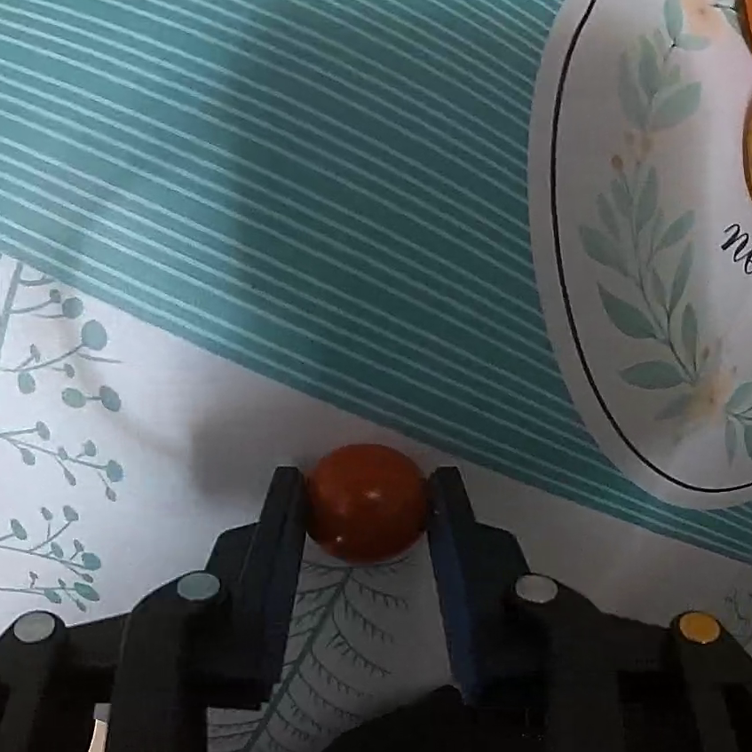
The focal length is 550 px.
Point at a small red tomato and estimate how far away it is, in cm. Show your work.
Location: (368, 489)
Edges: (311, 503), (426, 503)
Size in pixels = 426 - 311 = 115 px
True size: about 2.3 cm
Distance = focal length * true size / size in pixels = 550 * 2.3 / 115 = 11.0 cm
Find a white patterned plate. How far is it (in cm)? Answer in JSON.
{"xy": [688, 317], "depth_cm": 12.1}
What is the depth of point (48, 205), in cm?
9.1
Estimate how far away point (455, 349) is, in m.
0.111
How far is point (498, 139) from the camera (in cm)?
10.4
